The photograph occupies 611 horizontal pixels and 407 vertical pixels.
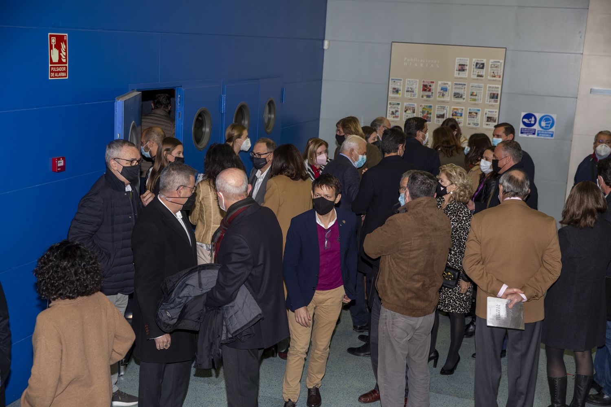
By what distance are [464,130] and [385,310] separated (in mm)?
6172

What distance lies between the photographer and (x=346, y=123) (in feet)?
21.8

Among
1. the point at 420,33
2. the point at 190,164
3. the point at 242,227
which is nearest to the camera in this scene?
the point at 242,227

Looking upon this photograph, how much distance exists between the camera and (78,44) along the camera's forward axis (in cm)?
433

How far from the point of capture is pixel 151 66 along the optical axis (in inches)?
208

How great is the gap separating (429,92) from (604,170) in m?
5.19

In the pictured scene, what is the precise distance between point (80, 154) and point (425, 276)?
279 cm

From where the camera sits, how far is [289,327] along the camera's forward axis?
4.07 metres

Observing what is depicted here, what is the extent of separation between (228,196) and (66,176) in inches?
69.2

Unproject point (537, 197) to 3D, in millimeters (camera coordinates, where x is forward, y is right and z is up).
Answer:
(5473, 2191, 56)

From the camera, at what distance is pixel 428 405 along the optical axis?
394 centimetres

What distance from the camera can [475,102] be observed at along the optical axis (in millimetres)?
9180

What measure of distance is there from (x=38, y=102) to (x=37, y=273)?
1873 mm

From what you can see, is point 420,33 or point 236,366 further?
point 420,33

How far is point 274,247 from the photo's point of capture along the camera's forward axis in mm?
3346

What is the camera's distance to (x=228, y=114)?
6.80 metres

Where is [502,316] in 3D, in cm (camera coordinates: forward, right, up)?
(372, 127, -73)

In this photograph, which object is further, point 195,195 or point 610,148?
point 610,148

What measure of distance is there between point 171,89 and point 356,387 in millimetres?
3493

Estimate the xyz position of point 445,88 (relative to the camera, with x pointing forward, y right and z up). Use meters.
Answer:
(9.29, 2.25, 1.84)

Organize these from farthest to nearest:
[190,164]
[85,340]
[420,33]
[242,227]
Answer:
[420,33] → [190,164] → [242,227] → [85,340]

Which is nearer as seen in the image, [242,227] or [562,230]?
[242,227]

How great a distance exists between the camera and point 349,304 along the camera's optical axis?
5.93 m
